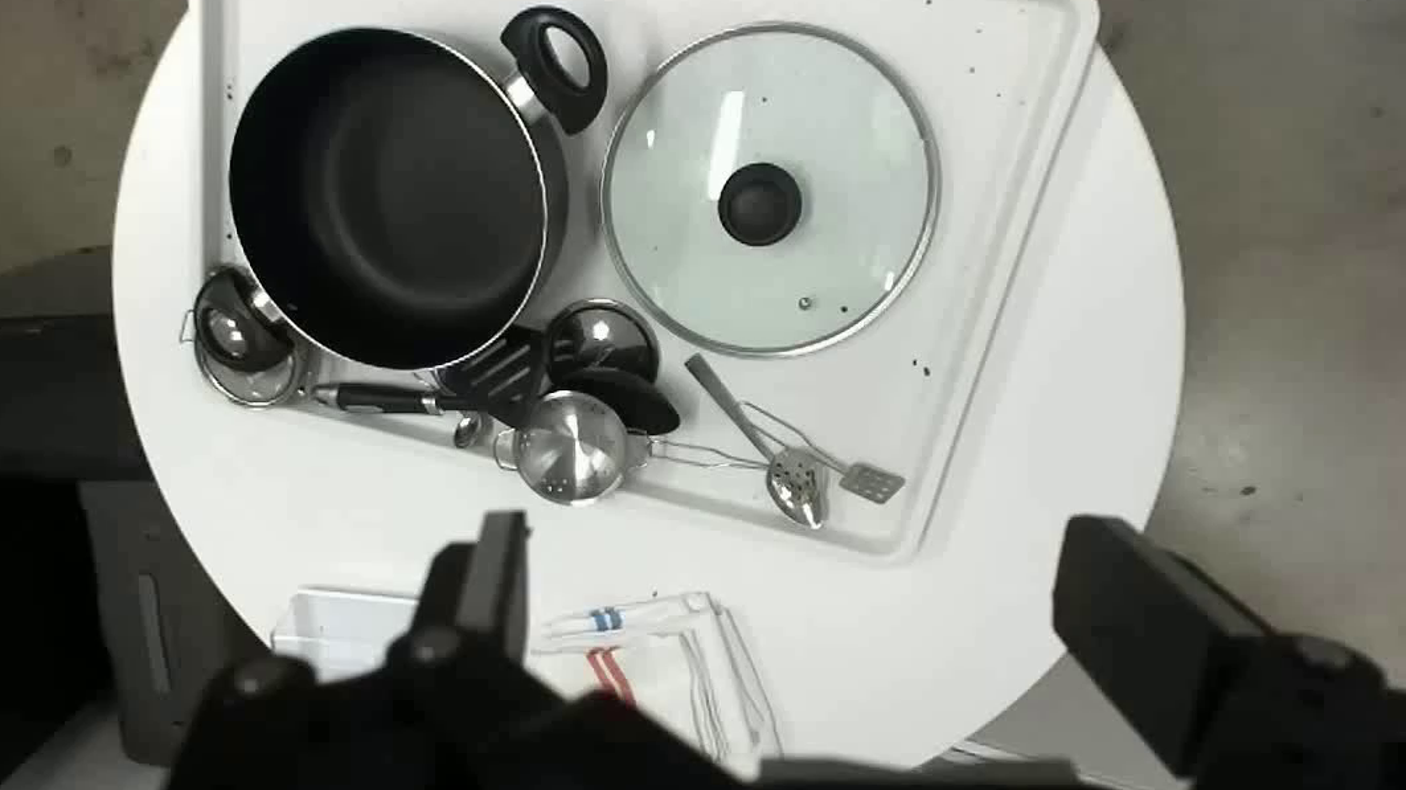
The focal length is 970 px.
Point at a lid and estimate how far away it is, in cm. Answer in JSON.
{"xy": [824, 192], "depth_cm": 72.0}
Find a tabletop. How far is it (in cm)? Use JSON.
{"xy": [1099, 289], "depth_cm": 70.6}
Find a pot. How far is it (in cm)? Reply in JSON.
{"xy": [392, 197], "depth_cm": 80.5}
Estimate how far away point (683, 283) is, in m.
0.774
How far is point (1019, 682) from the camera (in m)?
0.846
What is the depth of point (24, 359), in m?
1.244
